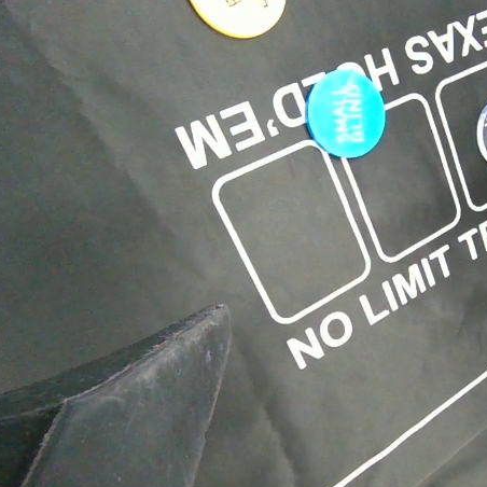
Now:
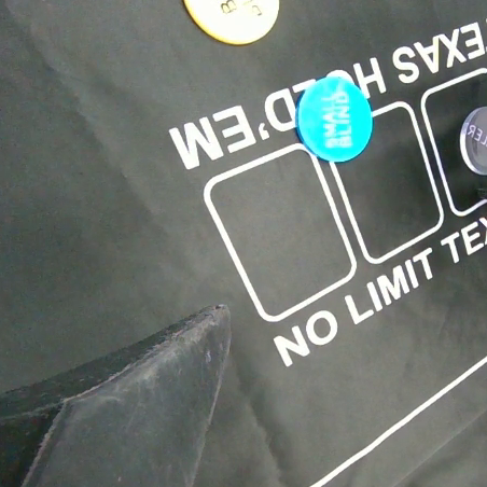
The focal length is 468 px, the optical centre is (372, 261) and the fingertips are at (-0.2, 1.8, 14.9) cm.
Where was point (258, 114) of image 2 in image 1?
[266, 110]
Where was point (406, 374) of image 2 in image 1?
[423, 374]
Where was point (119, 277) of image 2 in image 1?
[127, 281]
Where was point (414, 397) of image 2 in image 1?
[432, 397]
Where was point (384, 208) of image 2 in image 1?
[399, 204]
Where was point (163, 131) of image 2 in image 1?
[169, 130]
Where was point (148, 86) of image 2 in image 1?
[152, 84]
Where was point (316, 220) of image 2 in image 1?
[328, 218]
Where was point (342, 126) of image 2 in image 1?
[353, 120]
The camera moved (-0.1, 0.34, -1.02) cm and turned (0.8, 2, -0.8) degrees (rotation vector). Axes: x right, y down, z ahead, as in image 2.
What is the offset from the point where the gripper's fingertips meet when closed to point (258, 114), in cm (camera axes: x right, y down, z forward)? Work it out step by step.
Match in image 1: (266, 110)
Lens distortion: small
Corrected for the turn = (266, 110) rotated by (-0.8, -2, 0.8) degrees = (251, 114)
Shift in x = 251 - 258 = -7 px, too small to triangulate
Depth by eye ≈ 26.4 cm
Right of the camera = (x - centre x) × depth / focal length = (258 - 372) × 26.4 / 468 = -6.4 cm
Down from the camera = (y - centre y) × depth / focal length = (114 - 261) × 26.4 / 468 = -8.3 cm
Offset = (right, down, depth) - fingertips = (-6.4, -8.3, 26.4) - (-0.2, 1.8, 14.9) = (-6.2, -10.1, 11.5) cm
Between the fingers? no
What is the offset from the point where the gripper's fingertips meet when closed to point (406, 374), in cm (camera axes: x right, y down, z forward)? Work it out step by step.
Match in image 1: (423, 374)
Lens distortion: small
Corrected for the turn = (423, 374) rotated by (-0.8, -2, 0.8) degrees = (405, 381)
Shift in y = 381 - 374 = 7 px, too small to triangulate
Depth by eye ≈ 35.0 cm
Right of the camera = (x - centre x) × depth / focal length = (406 - 372) × 35.0 / 468 = 2.5 cm
Down from the camera = (y - centre y) × depth / focal length = (374 - 261) × 35.0 / 468 = 8.5 cm
Offset = (right, down, depth) - fingertips = (2.5, 8.5, 35.0) - (-0.2, 1.8, 14.9) = (2.7, 6.7, 20.1) cm
Between the fingers? no
